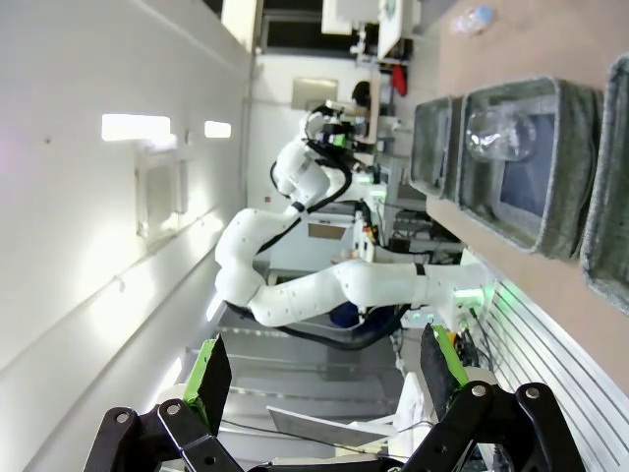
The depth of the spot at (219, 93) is 4.4 meters.
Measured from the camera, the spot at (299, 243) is 6.1 meters away.
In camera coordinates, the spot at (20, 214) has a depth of 1.4 meters.
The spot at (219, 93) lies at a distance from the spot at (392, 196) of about 3.3 meters.
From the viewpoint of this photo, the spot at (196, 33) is 3.3 meters away.
